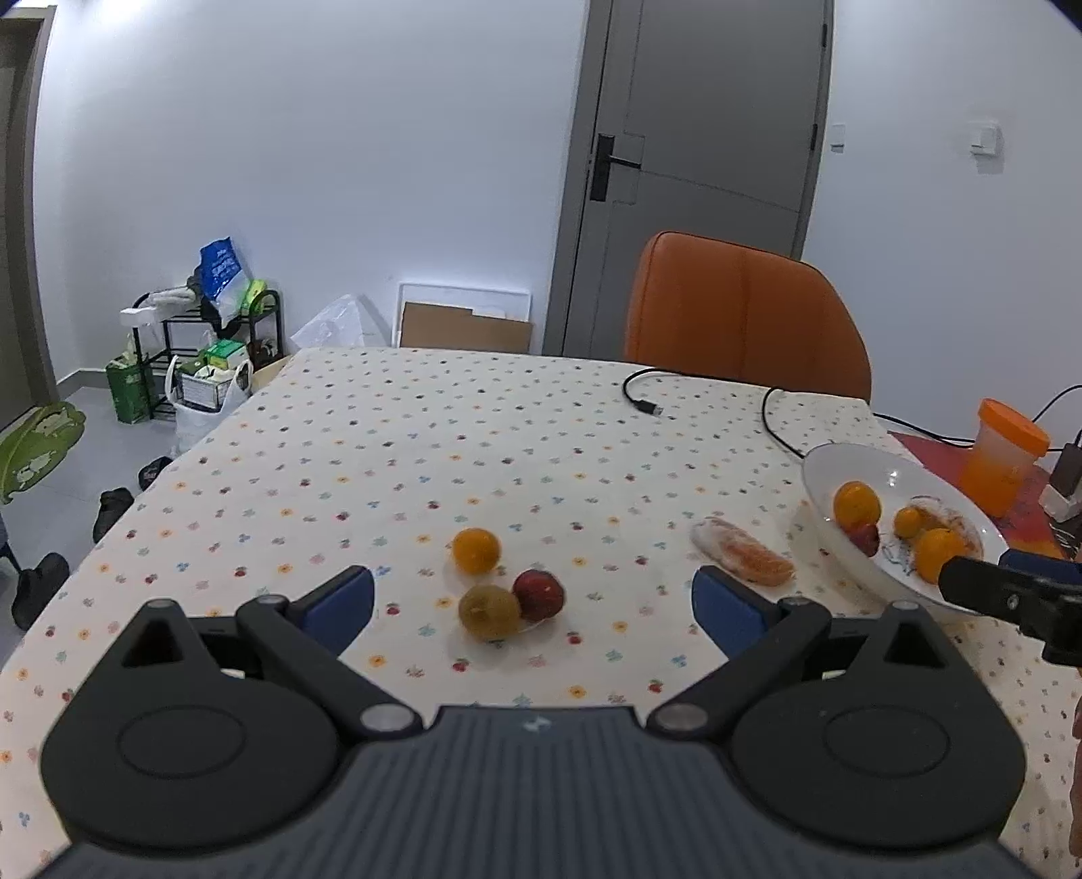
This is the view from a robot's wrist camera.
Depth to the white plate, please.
approx. 36.3 centimeters
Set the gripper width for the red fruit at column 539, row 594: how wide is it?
approx. 2.2 centimeters
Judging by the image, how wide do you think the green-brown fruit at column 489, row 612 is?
approx. 2.8 centimeters
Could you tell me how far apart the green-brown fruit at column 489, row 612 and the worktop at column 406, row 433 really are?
approx. 20.0 centimeters
